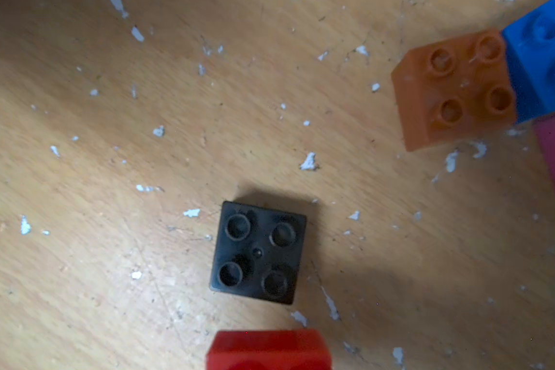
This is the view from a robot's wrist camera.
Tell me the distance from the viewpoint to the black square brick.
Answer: 11.8 cm.
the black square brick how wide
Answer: 3.1 cm.
